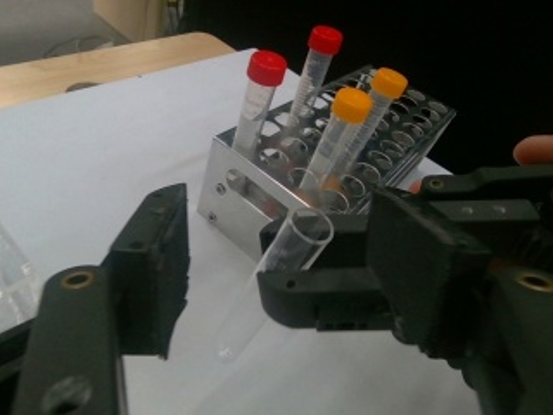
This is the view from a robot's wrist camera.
[request] Compute the depth of the surface at (389, 372) in camera coordinates. Use inches. A rough figure will do. Don't use digits.
[reply] ten inches
[request] Tell me the distance from the viewpoint to the surface at (305, 90). Use inches. A rough figure will do. Don't use digits.
[reply] eleven inches
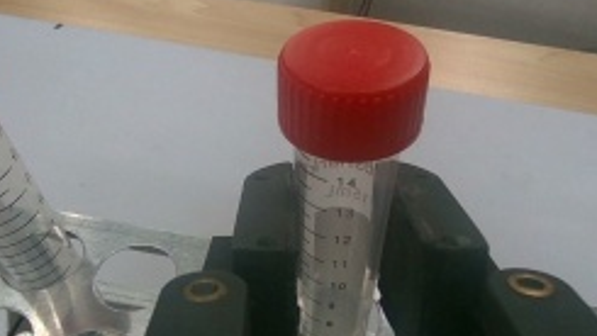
[request] Compute the depth of the surface at (595, 74) in camera coordinates. Use inches. A rough figure will do. Don't use digits.
[reply] fourteen inches
[request] Tell me the distance from the viewpoint to the surface at (244, 49). Use inches. A rough figure will do. Don't use digits.
[reply] fourteen inches
